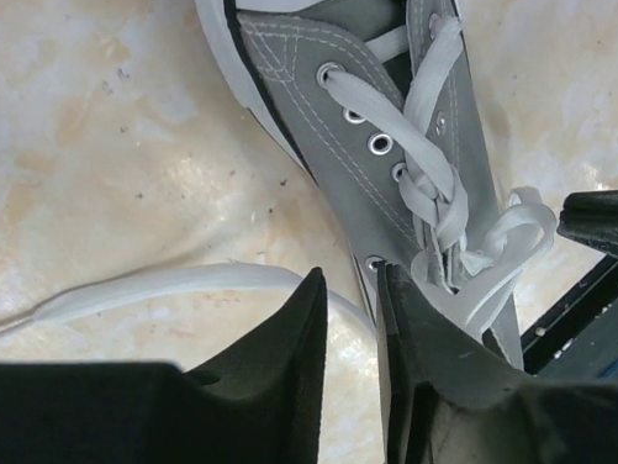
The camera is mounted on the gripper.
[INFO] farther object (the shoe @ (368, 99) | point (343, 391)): point (343, 391)
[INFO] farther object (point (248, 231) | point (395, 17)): point (248, 231)
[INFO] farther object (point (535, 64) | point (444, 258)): point (535, 64)
